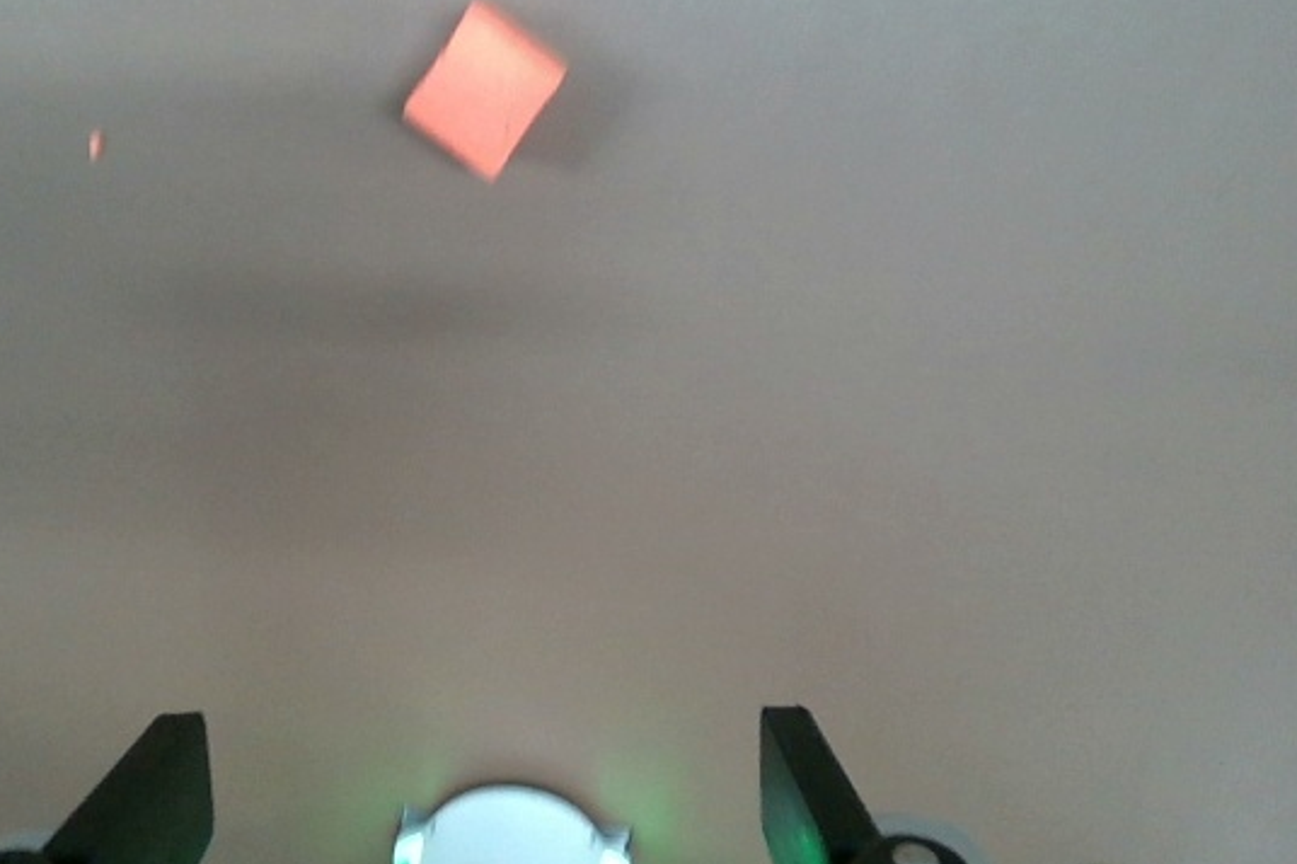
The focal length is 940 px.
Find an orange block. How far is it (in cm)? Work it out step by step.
Location: (497, 76)
Endpoints: (446, 146), (523, 32)
Apparent span = √((523 − 446)² + (146 − 32)²) = 138 px
Actual span ≈ 7.0 cm
Depth = focal length × actual span ÷ apparent span = 940 × 7.0 ÷ 138 = 47.7 cm
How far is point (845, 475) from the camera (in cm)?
61.2
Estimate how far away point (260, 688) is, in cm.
71.8
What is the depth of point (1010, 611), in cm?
64.4
